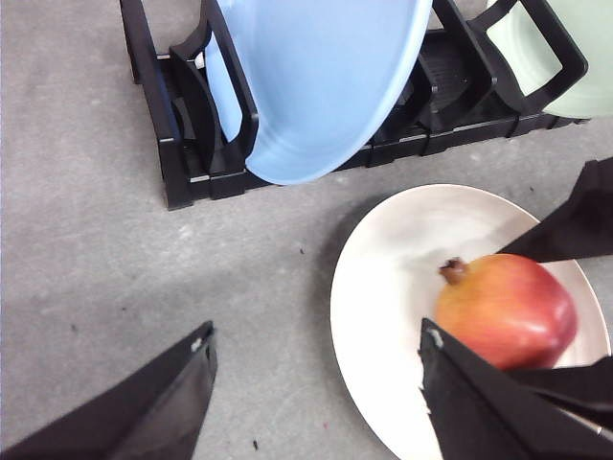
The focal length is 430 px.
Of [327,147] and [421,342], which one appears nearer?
[421,342]

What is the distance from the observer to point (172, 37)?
0.36 metres

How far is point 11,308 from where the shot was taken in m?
0.25

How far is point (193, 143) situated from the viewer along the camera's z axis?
0.31 metres

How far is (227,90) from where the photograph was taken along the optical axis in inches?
12.58

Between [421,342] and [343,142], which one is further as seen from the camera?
[343,142]

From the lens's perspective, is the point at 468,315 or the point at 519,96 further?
the point at 519,96

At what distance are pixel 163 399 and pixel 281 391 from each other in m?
0.20

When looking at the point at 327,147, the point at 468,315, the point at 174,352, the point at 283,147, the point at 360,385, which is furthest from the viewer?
the point at 283,147

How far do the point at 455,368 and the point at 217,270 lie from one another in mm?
216

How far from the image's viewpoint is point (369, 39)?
224 millimetres

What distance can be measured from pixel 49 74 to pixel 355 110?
0.24 metres

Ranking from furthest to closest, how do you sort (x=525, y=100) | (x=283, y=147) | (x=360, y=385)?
(x=525, y=100), (x=283, y=147), (x=360, y=385)

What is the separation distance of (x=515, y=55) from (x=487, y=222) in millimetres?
171

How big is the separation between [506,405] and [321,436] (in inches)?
8.24

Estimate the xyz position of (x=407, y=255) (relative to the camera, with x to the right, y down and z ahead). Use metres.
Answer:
(0.067, 0.020, 0.327)

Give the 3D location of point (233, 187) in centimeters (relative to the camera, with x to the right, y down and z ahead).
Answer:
(-6.0, -2.9, 30.5)

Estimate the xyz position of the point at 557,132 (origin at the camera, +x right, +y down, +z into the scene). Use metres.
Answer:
(0.230, -0.093, 0.421)

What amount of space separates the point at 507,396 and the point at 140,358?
0.747 ft

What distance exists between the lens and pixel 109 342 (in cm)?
25.8

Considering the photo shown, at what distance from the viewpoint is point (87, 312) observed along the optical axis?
26.1 centimetres

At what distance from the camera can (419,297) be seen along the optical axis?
315mm

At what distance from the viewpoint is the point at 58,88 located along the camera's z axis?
314 mm
